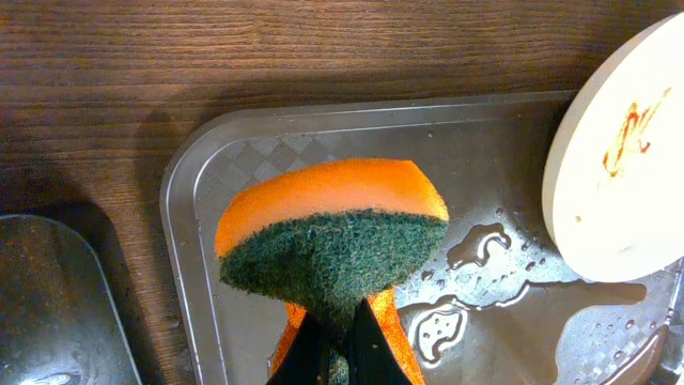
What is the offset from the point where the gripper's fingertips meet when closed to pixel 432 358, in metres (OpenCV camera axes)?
(0.067, 0.089, 0.161)

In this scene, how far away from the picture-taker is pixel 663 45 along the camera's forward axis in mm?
206

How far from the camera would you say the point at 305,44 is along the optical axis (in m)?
0.182

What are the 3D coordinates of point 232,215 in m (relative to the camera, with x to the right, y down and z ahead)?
(-0.025, 0.005, 0.078)

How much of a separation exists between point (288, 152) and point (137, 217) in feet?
0.284

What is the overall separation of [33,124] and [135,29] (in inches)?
2.57

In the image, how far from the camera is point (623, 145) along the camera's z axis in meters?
0.238

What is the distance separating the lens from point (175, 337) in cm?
20.4

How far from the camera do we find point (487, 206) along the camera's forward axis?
23.6 centimetres

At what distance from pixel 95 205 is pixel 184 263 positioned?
5.3 centimetres

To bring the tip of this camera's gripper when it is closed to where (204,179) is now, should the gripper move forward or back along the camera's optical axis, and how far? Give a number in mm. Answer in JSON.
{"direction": "forward", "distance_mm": 89}

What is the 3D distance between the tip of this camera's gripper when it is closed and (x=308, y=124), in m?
0.120

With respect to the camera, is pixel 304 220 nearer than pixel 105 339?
Yes

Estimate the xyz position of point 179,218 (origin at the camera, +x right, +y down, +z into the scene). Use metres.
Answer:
(-0.088, 0.014, 0.186)

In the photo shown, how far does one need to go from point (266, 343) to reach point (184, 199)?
10.5 cm

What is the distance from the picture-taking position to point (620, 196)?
25.7 centimetres

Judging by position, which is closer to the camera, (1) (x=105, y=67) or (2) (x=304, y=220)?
(2) (x=304, y=220)

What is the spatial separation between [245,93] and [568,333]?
312 millimetres

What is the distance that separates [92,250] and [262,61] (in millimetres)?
132

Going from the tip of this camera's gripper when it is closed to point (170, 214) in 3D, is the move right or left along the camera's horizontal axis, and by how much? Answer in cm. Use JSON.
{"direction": "left", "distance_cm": 9.1}

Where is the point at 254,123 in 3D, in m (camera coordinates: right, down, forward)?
(-0.046, -0.037, 0.182)

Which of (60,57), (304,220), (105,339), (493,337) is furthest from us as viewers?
(493,337)

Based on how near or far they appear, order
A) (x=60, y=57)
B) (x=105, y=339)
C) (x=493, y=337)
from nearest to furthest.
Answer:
1. (x=60, y=57)
2. (x=105, y=339)
3. (x=493, y=337)

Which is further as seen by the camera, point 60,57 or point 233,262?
point 60,57

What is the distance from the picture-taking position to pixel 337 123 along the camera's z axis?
19.4cm

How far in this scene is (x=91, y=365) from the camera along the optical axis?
19.4cm

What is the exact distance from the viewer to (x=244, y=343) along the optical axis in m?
0.215
